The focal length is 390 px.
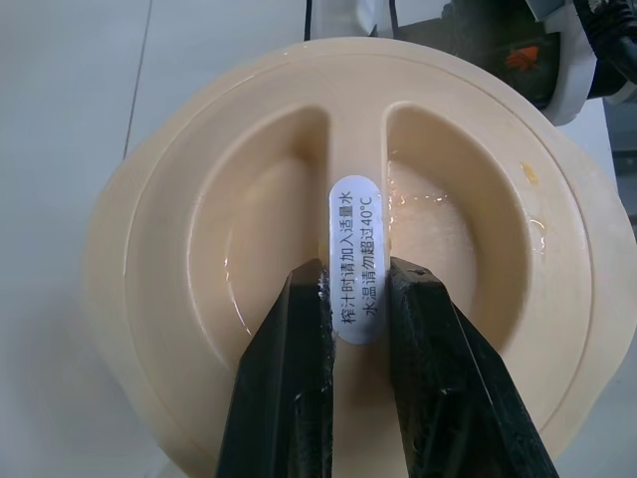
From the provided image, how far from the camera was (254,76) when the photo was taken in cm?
11.9

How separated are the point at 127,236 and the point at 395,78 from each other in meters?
0.088

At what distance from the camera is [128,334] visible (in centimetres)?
9.3

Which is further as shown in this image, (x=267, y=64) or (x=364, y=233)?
(x=267, y=64)

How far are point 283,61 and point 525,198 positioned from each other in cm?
8.1

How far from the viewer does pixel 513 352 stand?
0.312 feet

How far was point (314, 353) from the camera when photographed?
0.212 feet

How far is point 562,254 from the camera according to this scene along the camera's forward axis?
3.93 inches

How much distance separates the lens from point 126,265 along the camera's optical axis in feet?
0.326

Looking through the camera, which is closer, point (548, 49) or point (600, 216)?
point (600, 216)

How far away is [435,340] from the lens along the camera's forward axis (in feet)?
0.220

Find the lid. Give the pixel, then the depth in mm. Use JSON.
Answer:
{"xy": [259, 200], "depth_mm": 117}

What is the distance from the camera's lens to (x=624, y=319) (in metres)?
0.094

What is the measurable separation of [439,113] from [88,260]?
0.339 ft

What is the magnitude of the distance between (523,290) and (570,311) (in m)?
0.012

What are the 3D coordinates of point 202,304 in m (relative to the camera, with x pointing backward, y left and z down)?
(-0.101, 0.028, 0.016)

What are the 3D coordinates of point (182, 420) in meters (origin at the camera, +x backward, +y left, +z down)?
(-0.088, 0.030, 0.041)

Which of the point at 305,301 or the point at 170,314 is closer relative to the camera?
the point at 305,301
